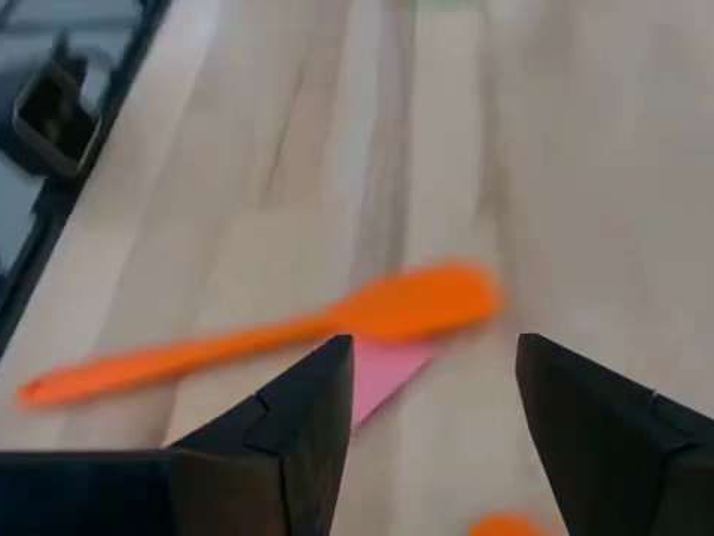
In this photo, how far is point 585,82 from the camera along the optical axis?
25.8cm

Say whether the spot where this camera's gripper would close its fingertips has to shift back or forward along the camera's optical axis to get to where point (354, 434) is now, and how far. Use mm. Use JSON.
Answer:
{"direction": "forward", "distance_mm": 79}

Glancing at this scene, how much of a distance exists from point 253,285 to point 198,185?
75 mm

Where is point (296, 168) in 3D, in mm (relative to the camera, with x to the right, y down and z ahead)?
(-32, -53, 261)

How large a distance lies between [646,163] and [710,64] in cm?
8.3

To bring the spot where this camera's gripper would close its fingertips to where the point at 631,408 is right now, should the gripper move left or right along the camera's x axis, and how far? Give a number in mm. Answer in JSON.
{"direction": "right", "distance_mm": 22}

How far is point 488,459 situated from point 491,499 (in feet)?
0.04

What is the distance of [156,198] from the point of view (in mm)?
267

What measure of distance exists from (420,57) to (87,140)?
0.20 m

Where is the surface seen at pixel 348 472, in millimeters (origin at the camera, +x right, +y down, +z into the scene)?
(-3, 77, 181)

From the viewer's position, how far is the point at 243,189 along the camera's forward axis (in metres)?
0.26

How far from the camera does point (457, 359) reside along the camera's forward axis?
0.20m

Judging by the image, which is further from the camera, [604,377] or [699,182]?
[699,182]

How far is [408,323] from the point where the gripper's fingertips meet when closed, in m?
0.09

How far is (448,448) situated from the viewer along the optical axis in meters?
0.18

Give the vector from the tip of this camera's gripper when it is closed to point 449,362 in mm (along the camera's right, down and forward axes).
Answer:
(20, 19, 87)

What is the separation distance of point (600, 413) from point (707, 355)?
14.8 cm

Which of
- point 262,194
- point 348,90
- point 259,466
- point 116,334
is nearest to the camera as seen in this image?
point 259,466

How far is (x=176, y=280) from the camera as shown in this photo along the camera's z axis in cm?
23.8

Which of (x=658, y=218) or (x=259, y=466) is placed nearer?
(x=259, y=466)

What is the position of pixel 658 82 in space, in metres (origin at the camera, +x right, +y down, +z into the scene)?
(0.164, -0.101, 0.250)

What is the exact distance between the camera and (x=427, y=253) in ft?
0.73

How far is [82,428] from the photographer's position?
208 millimetres

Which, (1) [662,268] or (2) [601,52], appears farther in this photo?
(2) [601,52]

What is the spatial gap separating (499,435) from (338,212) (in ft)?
0.42

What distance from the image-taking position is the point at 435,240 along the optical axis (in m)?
0.23

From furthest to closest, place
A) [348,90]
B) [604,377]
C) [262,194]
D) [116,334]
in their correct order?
[348,90]
[262,194]
[116,334]
[604,377]
